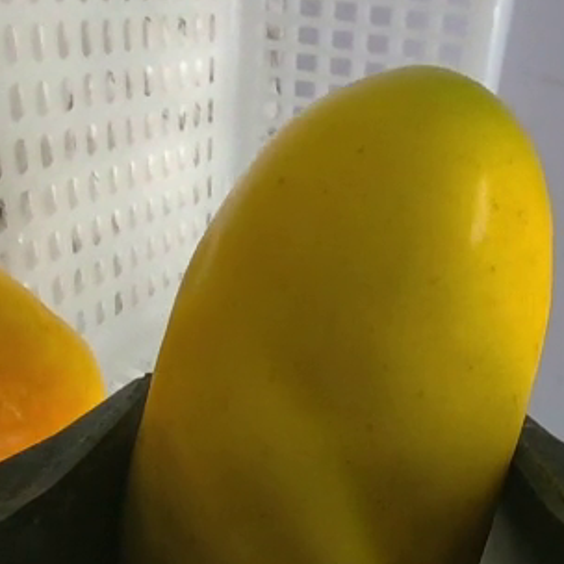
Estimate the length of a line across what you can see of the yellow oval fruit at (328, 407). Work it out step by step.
True size ≈ 5.0 cm
Edge pixels: (160, 355), (508, 463)
Size in the image = √((508 - 160)² + (463 - 355)²) = 364 px
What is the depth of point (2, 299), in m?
0.157
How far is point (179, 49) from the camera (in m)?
0.263
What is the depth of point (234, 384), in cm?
9.2
